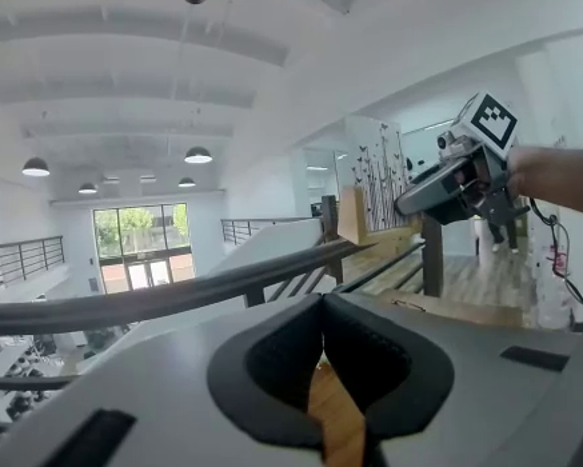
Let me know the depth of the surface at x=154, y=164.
around 5.07 m
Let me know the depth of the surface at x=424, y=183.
around 0.19 m
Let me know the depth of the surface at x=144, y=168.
around 4.96 m
